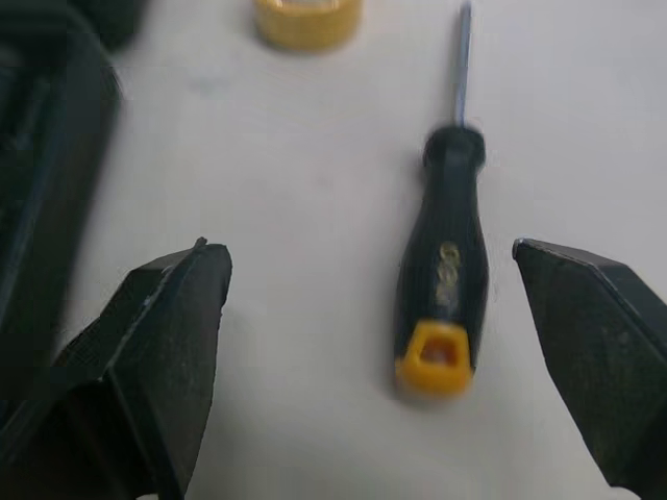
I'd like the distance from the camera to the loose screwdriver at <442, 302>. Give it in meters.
0.105 meters
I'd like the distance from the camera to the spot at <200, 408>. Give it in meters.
0.071 meters
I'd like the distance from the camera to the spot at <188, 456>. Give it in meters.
0.066 meters
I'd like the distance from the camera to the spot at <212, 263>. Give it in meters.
0.086 meters
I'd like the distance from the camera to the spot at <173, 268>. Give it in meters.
0.072 meters
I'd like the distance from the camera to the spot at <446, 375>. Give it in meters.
0.099 meters
